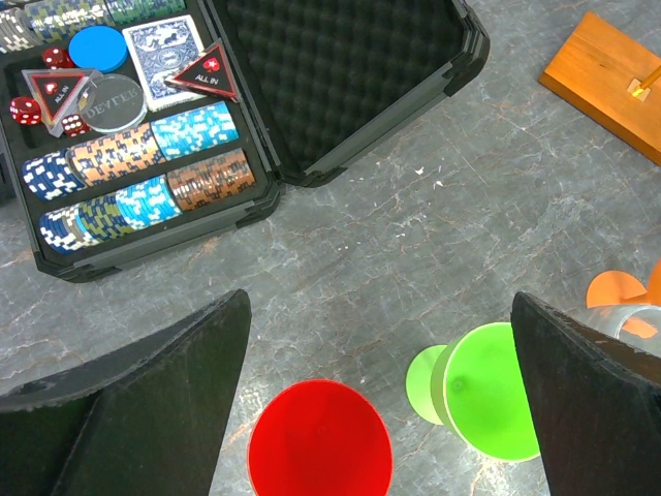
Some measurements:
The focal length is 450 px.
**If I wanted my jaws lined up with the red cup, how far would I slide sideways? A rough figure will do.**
It's 0.04 metres left.

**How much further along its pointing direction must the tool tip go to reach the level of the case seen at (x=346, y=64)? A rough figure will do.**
Estimated 0.30 metres.

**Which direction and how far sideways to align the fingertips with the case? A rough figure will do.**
For the case: 0.03 metres left.

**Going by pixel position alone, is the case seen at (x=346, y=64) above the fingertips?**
Yes.

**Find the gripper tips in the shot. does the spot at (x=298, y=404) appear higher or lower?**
In the shot, the spot at (x=298, y=404) appears lower than the gripper tips.

